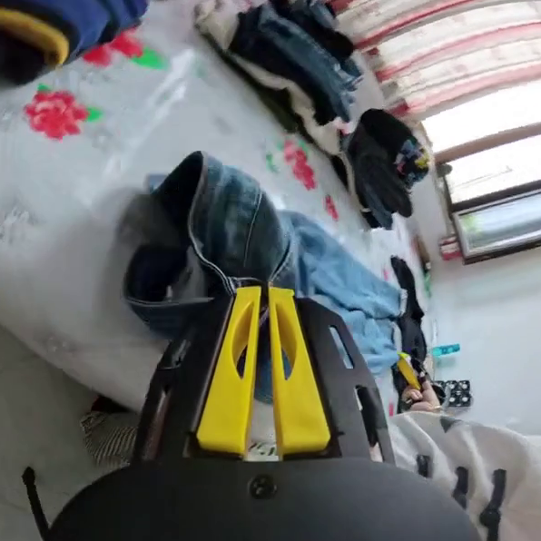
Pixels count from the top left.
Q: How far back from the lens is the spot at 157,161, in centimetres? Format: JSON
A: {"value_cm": 32.6}
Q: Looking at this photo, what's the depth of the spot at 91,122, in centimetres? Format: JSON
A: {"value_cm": 25.2}
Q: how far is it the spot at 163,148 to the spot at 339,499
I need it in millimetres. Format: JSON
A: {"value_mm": 415}
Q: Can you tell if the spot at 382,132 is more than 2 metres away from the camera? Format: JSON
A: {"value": false}
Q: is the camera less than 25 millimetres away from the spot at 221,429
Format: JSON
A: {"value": false}
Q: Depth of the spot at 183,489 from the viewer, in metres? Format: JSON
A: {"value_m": 0.041}
